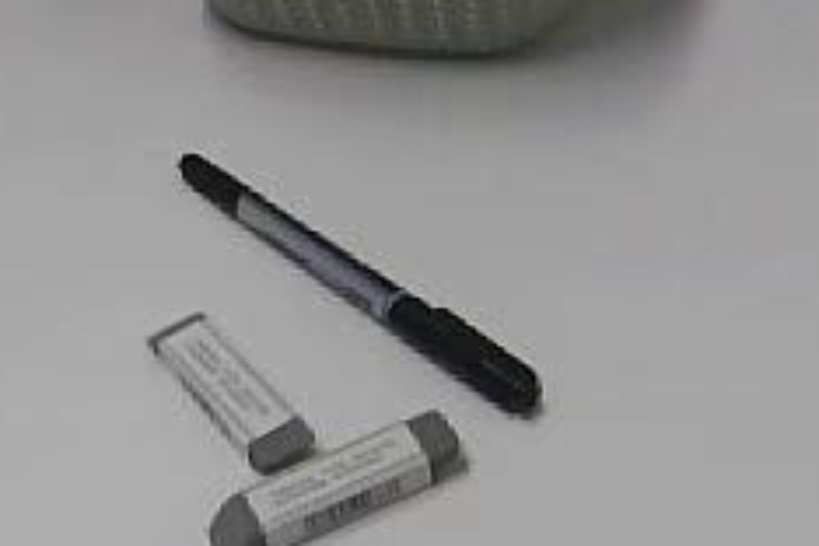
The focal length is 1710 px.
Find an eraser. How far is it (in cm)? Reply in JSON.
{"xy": [386, 467], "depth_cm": 42.2}
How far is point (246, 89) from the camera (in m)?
0.525
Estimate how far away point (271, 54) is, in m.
0.535
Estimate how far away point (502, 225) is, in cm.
48.7
